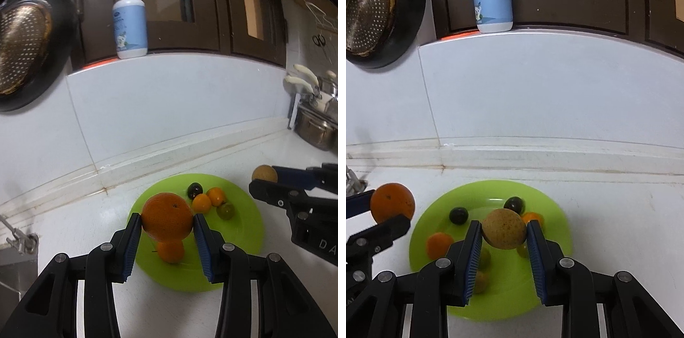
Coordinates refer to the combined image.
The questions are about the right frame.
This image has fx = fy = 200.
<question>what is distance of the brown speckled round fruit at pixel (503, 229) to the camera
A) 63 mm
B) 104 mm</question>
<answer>B)</answer>
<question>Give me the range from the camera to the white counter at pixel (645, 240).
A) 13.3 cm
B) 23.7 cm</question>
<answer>B)</answer>
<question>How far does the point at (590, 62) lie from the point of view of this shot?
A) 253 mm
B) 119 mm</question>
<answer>A)</answer>
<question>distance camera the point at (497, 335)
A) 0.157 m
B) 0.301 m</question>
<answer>A)</answer>
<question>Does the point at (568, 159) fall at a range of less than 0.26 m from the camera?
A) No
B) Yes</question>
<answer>A)</answer>
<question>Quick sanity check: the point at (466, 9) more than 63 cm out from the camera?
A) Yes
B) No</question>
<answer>B)</answer>
